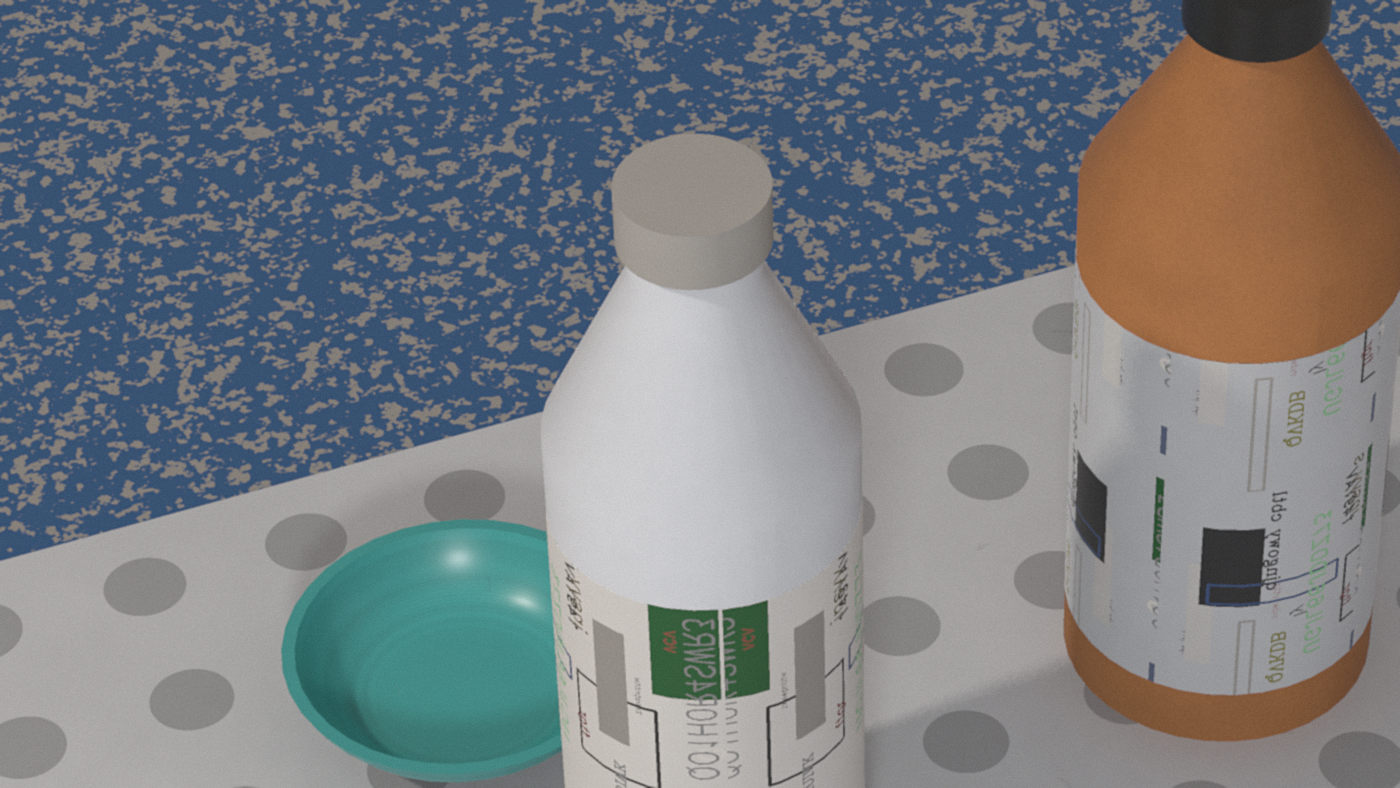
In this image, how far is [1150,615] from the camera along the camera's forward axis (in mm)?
1017

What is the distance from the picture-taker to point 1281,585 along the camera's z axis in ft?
3.30

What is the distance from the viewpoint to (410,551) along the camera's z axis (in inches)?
41.96

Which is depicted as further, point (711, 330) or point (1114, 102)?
point (1114, 102)

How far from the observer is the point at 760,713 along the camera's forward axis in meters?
0.93

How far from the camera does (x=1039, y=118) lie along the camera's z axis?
8.429 feet

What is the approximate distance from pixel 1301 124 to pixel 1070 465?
11.5cm

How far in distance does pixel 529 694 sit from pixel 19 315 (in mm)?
1464

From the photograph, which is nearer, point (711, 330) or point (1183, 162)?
point (711, 330)

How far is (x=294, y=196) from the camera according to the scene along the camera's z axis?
253.8 centimetres

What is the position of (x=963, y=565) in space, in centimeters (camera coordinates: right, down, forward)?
(6.1, 4.0, 108.0)

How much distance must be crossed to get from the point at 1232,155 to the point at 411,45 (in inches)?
67.64

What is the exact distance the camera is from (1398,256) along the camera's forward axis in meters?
0.97

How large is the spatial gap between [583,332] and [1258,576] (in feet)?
4.79

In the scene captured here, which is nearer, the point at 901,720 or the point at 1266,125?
the point at 1266,125

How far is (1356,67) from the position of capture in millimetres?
2594

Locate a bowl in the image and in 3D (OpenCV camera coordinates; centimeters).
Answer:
[432,651], at (-6.1, 5.8, 105.9)

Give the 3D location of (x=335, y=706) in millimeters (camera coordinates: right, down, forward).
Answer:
(-81, 69, 1040)
